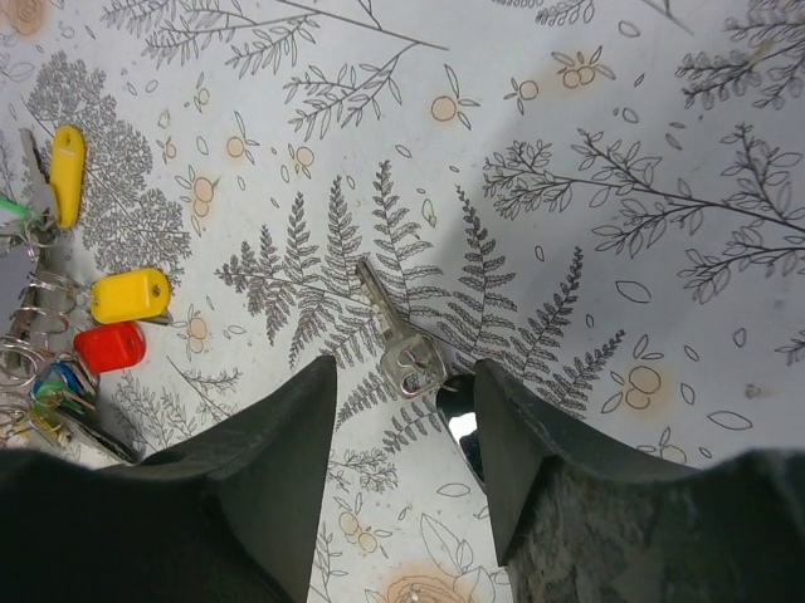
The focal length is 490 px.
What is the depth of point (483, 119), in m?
0.15
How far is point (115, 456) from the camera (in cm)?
24.1
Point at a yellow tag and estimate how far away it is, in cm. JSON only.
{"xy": [138, 294], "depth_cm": 22.1}
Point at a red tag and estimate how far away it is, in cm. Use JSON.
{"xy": [110, 346], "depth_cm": 23.2}
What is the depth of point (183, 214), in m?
0.21
